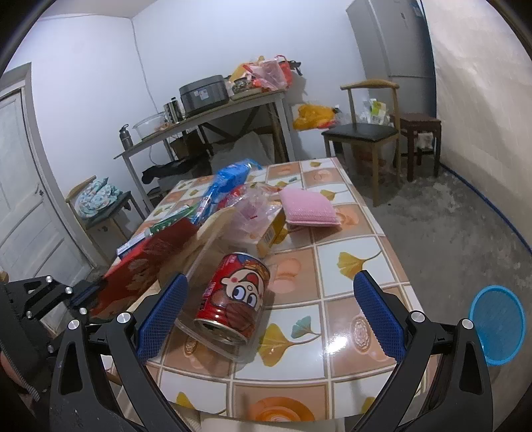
Question: With pixel rows counted downward from the top edge, which has the larger row number, the blue wrapper @ (229, 179) or the red cartoon can @ (233, 296)?
[a] the red cartoon can
[b] the blue wrapper
Answer: a

Question: Using the usual image convention with the origin at the top-left corner, which has a smaller row index: the blue wrapper @ (229, 179) or the red cartoon can @ (233, 296)?
[a] the blue wrapper
[b] the red cartoon can
Answer: a

Question: If the red cartoon can @ (233, 296) is going to bump into the wooden chair @ (362, 133) by moving sideways, it has to move which way in the picture, right or left?
[a] right
[b] left
Answer: a

